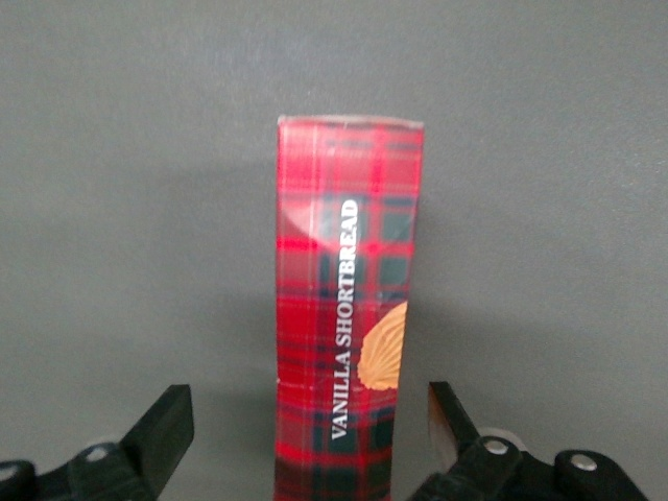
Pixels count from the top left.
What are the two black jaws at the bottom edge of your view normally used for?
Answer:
Gripping and holding objects.
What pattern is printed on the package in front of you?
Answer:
It has a tartan plaid pattern in red and dark green.
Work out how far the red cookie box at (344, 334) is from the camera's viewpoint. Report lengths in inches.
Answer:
4.7 inches
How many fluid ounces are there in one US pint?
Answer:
There are 16 US fluid ounces in one US pint.
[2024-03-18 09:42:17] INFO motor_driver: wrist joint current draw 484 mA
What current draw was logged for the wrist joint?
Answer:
484 mA
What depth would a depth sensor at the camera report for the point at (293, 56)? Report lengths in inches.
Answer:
8.0 inches
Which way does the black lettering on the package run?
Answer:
The lettering is white, and it runs vertically.
